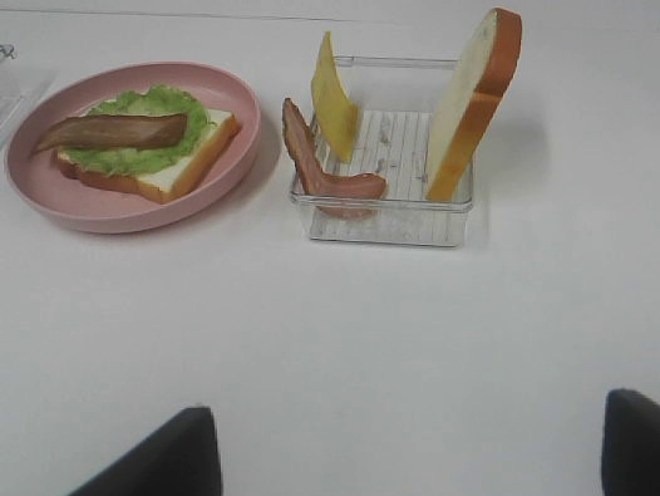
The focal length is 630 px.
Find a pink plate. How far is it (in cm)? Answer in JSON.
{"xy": [77, 206], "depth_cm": 50.3}
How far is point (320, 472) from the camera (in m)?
0.365
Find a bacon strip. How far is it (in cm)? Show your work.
Location: (90, 131)
Edges: (43, 134), (185, 128)
Apparent span = √((185 − 43)² + (134 − 128)²) = 142 px
Actual span ≈ 12.1 cm
Distance from the camera = focal length × actual span ÷ apparent span = 630 × 12.1 ÷ 142 = 53.7 cm
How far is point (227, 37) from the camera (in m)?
0.679
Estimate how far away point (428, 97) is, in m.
0.581
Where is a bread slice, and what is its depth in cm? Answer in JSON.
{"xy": [486, 65], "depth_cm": 42.3}
